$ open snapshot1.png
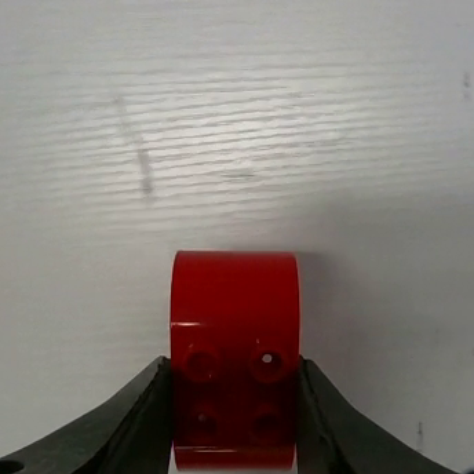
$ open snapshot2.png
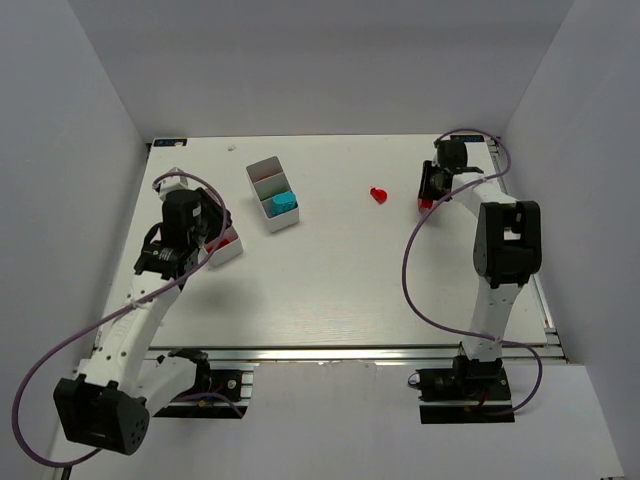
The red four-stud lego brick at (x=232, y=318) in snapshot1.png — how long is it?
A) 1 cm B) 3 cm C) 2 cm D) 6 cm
D
